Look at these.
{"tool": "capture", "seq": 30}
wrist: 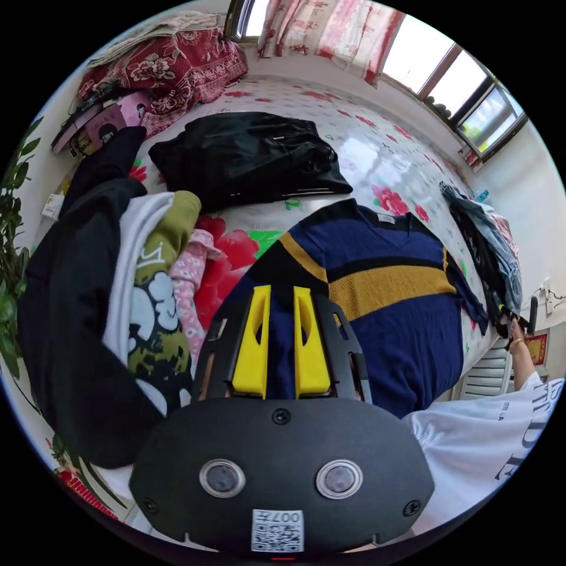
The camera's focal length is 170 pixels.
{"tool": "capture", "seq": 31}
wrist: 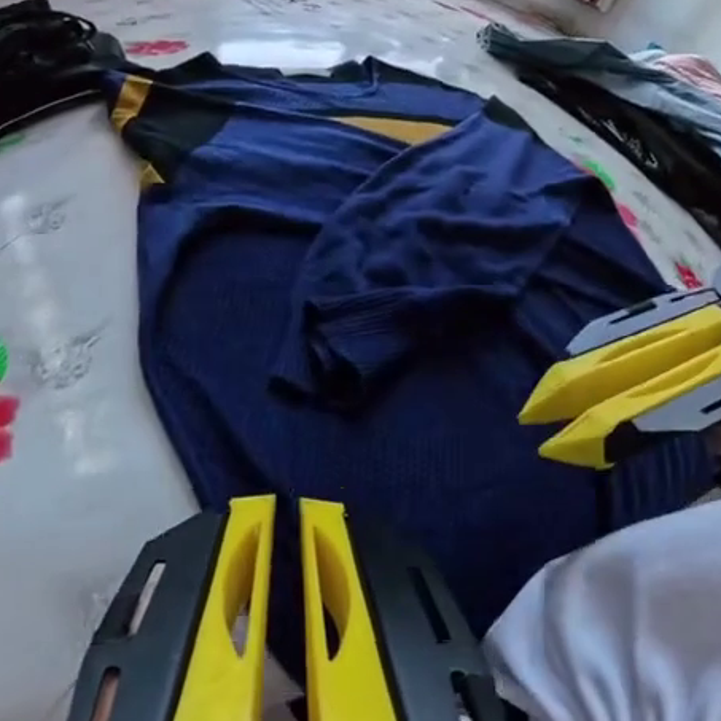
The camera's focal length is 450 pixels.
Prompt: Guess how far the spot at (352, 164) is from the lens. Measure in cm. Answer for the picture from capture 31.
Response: 36.4 cm.

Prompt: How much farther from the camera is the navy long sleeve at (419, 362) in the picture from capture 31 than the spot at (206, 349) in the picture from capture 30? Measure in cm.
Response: 18.8 cm.

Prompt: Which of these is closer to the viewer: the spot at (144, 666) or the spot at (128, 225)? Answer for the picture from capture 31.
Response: The spot at (144, 666).

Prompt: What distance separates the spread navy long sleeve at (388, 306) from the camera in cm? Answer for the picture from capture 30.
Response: 28.1 cm.

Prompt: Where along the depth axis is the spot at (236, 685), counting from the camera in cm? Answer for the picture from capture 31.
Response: 5.7 cm.

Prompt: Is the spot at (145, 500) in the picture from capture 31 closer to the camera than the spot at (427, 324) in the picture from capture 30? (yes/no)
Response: Yes.

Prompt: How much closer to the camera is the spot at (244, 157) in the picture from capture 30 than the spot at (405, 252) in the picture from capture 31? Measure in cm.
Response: 9.3 cm.

